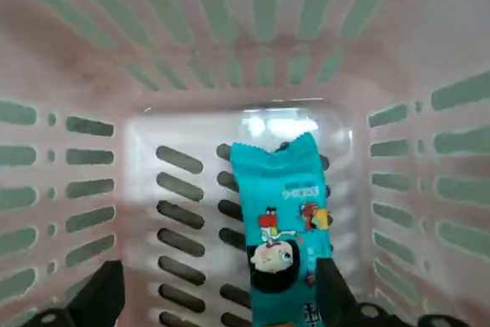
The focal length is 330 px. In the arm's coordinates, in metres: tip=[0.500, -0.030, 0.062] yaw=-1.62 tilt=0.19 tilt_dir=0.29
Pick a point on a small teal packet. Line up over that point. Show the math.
Small teal packet: at (284, 238)
Where the gripper would land: (233, 236)
Offset right in the picture ≈ 0.032 m
Offset up in the picture ≈ 0.008 m
Picture right, in the arm's axes = (cos(yaw), sin(yaw)) = (cos(-1.62), sin(-1.62)) = (-0.049, -0.999)
Picture up, in the arm's axes = (-sin(yaw), cos(yaw)) = (0.999, -0.049)
Move = offset right × picture right + offset up × picture up = 0.032 × (-0.049, -0.999) + 0.008 × (0.999, -0.049) = (0.006, -0.032) m
Target = tip + move = (0.500, -0.030) + (0.006, -0.032) = (0.506, -0.062) m
Distance to move = √(0.006² + (-0.032)²) = 0.033 m
Lined up to begin with (within 0.02 m)? 0.033 ≥ 0.02, so no
